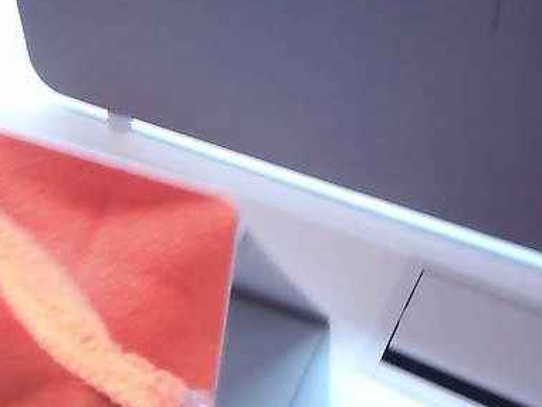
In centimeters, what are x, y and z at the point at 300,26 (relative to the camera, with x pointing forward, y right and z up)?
(45.7, 2.1, 12.7)

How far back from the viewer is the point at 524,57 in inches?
15.76

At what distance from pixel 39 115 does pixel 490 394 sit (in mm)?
478

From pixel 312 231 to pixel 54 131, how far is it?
0.28 meters

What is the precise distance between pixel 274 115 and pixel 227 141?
0.06 meters

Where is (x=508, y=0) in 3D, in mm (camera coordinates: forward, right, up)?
(384, 139, 119)

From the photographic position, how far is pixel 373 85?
45.9cm

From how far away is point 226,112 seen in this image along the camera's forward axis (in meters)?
0.54

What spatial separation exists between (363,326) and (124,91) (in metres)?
0.30

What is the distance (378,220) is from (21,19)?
1.235 feet

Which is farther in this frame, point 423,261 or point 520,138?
point 423,261

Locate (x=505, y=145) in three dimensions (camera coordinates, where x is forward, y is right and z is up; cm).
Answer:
(44.0, 15.5, 3.9)

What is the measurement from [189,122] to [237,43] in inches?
4.03

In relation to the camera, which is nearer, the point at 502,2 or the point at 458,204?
the point at 502,2

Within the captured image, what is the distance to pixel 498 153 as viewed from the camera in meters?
0.45

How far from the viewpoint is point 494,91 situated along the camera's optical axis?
1.382ft

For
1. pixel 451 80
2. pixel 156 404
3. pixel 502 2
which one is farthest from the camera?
pixel 451 80

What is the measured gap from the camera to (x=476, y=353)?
43.6cm

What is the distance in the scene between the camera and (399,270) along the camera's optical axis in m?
0.49

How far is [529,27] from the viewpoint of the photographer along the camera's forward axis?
1.275ft

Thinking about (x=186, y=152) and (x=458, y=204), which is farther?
(x=186, y=152)

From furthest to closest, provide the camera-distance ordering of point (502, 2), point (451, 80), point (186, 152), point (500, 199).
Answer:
1. point (186, 152)
2. point (500, 199)
3. point (451, 80)
4. point (502, 2)

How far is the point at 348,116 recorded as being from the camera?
484 millimetres
